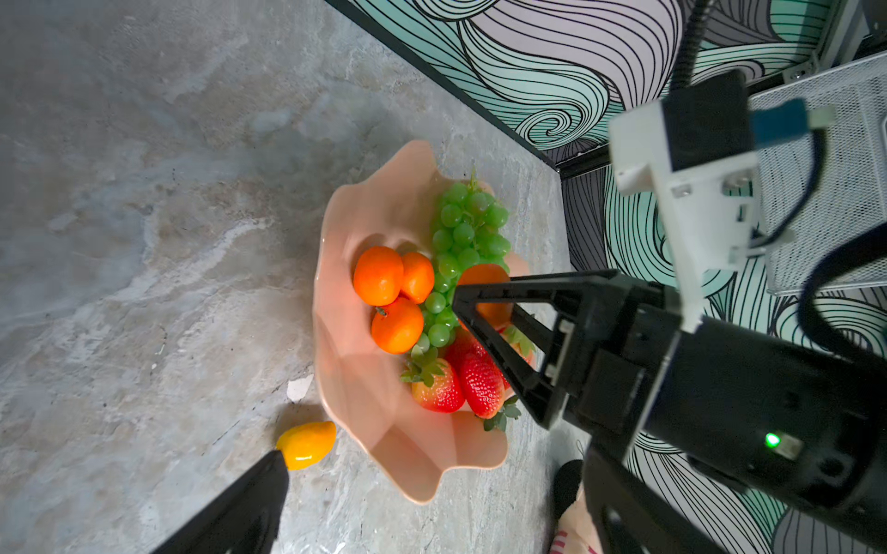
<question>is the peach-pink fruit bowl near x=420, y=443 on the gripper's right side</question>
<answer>no</answer>
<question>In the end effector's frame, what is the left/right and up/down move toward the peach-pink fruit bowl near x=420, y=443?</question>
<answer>left 10 mm and down 119 mm</answer>
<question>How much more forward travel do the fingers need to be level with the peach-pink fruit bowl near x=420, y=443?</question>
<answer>100 mm</answer>
